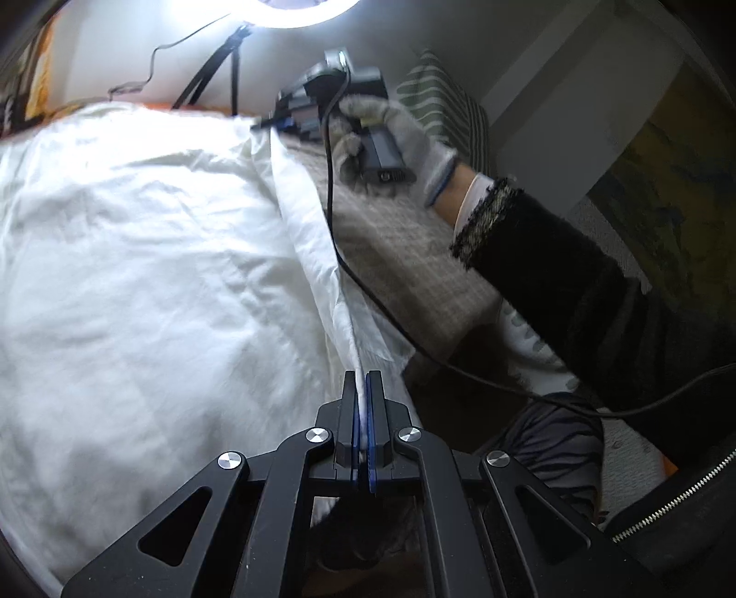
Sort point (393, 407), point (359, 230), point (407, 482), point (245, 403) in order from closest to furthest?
point (407, 482)
point (393, 407)
point (245, 403)
point (359, 230)

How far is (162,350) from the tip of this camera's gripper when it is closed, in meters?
0.121

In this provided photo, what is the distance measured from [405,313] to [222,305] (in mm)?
188

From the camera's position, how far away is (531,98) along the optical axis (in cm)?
68.3

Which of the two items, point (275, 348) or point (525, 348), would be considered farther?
point (525, 348)

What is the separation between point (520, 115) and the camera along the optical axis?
75.0 cm

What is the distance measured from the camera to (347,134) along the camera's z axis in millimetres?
163

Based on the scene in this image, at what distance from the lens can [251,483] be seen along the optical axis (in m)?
0.060

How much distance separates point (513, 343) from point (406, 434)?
0.648m

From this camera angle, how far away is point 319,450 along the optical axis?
0.239 ft

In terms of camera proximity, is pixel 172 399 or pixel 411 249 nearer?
pixel 172 399

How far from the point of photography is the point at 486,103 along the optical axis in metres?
0.740

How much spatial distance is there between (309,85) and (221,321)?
0.180 metres

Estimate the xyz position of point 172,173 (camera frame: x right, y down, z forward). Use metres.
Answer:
(-0.189, -0.130, 0.208)

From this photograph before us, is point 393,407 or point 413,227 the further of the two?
point 413,227

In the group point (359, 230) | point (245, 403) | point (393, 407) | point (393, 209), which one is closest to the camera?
point (393, 407)

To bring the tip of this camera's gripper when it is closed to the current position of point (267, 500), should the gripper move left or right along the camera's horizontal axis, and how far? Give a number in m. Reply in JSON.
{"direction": "left", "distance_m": 0.022}

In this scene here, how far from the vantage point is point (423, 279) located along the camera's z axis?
364 mm

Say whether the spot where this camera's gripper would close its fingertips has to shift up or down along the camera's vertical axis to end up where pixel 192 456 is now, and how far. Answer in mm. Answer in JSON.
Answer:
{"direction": "down", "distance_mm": 38}

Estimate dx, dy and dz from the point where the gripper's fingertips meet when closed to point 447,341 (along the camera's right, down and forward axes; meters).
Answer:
(0.101, 0.009, 0.190)

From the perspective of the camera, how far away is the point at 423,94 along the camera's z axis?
21.61 inches

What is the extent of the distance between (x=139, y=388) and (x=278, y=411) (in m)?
0.083

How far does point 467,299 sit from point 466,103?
2.021ft

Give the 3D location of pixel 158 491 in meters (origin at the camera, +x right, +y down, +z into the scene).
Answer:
(-0.095, 0.087, 0.082)

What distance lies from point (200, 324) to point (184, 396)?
5.3 centimetres

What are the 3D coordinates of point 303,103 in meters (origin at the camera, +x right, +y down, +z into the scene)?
(-0.045, -0.154, 0.171)

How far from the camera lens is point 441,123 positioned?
55.0cm
